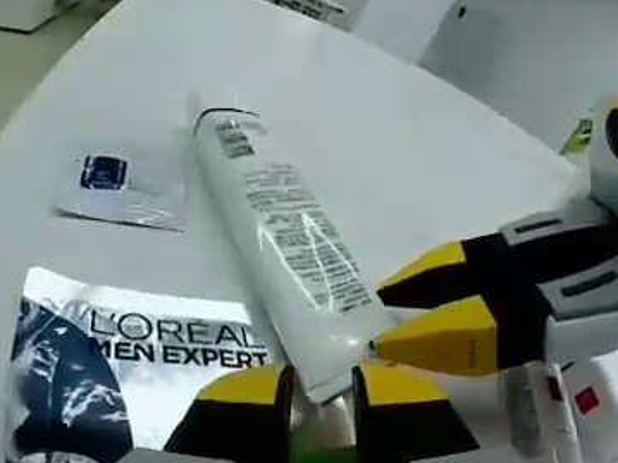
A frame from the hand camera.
the spot at pixel x=331, y=388 z-depth - 124mm
the spot at pixel x=169, y=303 z-depth - 128mm
the spot at pixel x=160, y=172 z-depth - 178mm
the spot at pixel x=305, y=259 z-depth - 153mm
